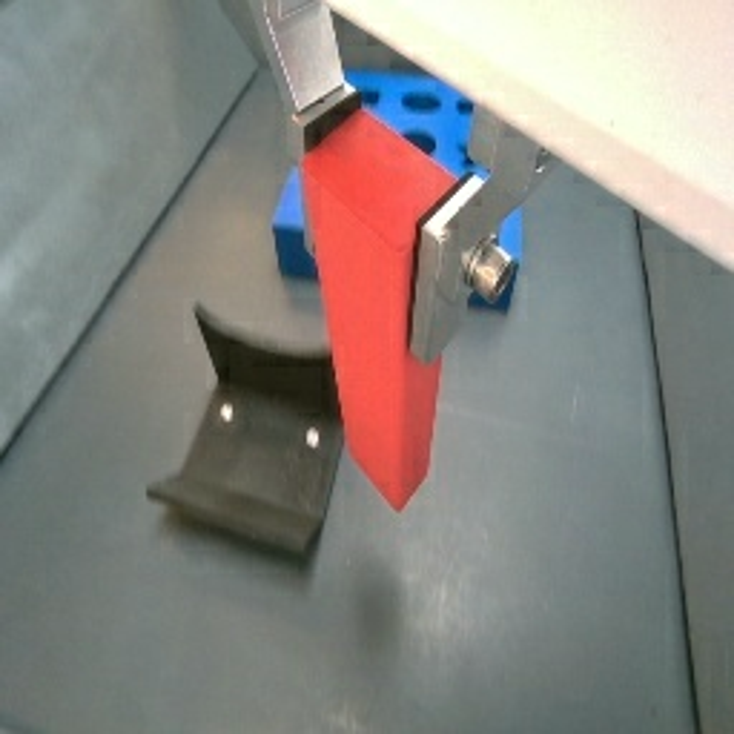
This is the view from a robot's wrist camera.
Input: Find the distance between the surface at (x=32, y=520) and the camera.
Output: 34.7 centimeters.
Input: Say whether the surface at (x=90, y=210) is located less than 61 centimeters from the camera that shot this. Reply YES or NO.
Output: YES.
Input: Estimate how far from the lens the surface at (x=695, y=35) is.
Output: 5.7 centimeters.
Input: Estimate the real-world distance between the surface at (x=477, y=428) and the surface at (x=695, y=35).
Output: 32.5 centimeters.
